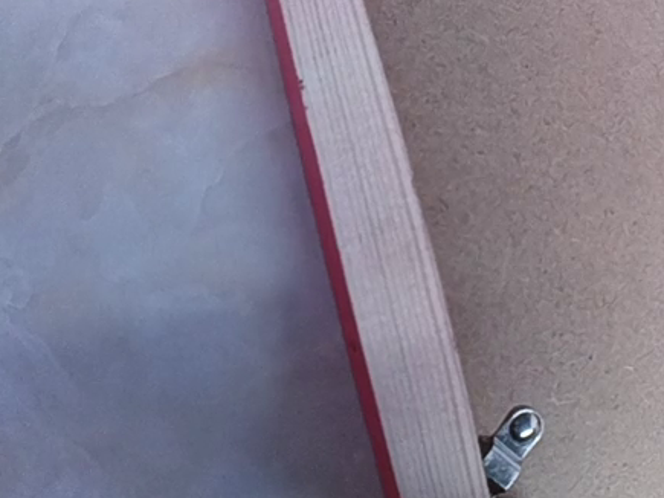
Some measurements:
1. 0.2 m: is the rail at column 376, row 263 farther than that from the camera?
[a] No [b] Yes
a
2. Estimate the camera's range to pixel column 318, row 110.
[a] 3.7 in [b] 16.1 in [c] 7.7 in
a
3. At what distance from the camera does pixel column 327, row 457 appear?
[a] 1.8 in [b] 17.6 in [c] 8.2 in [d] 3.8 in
d
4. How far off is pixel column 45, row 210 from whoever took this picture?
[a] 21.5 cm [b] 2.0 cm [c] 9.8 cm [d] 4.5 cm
c
